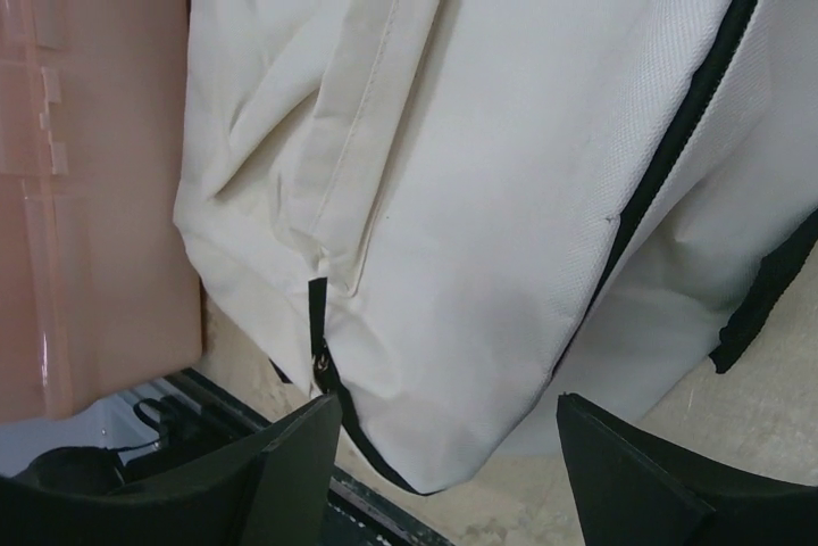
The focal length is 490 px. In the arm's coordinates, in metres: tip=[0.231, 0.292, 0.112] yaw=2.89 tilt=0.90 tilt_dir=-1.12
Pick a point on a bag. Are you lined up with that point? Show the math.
Bag: pixel (529, 170)
Spot straight below the gripper: (574, 348)
Error right in the image ≈ -0.009 m
Error up in the image ≈ 0.074 m
Image right, in the arm's axes = (cos(yaw), sin(yaw)) = (cos(2.89), sin(2.89)) = (-0.969, 0.249)
Image up, in the arm's axes = (-sin(yaw), cos(yaw)) = (-0.249, -0.969)
Move = error right * image right + error up * image up = -0.009 * (-0.969, 0.249) + 0.074 * (-0.249, -0.969) = (-0.010, -0.074) m
Target = tip + move = (0.231, 0.292) + (-0.010, -0.074) = (0.221, 0.218) m
Distance to move = sqrt((-0.010)^2 + (-0.074)^2) = 0.075 m
Lined up (within 0.02 m)? 0.075 >= 0.02, so no
